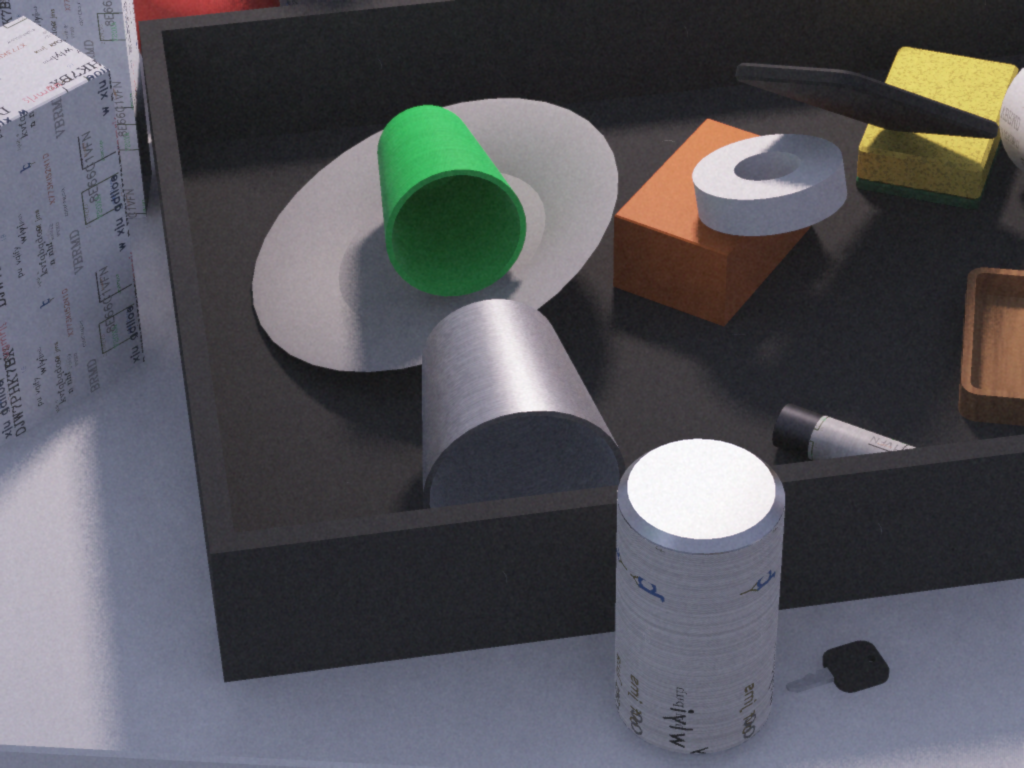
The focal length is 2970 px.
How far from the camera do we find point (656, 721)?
1214mm

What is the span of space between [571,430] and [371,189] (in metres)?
0.221

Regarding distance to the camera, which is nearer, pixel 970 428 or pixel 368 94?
pixel 970 428

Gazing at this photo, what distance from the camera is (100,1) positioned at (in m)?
1.427

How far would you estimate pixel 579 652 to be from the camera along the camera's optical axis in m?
1.272

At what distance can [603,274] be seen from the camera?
1467 mm

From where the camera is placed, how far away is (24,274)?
1.336 m

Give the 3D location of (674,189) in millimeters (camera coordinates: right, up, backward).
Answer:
(79, 94, -1445)

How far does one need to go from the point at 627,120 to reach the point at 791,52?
97mm

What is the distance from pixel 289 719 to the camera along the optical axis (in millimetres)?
1244

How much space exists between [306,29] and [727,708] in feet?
1.590

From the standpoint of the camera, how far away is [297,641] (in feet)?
4.110

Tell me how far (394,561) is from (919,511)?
22.5 cm

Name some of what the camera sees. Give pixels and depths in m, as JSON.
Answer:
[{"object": "cup", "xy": [494, 385], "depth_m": 1.272}, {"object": "can", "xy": [697, 595], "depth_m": 1.162}]

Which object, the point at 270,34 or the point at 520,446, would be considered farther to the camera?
the point at 270,34

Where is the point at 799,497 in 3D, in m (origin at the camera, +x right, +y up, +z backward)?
(0.121, -0.048, -1.249)

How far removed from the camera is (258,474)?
135.7 centimetres

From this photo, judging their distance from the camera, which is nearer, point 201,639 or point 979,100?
point 201,639
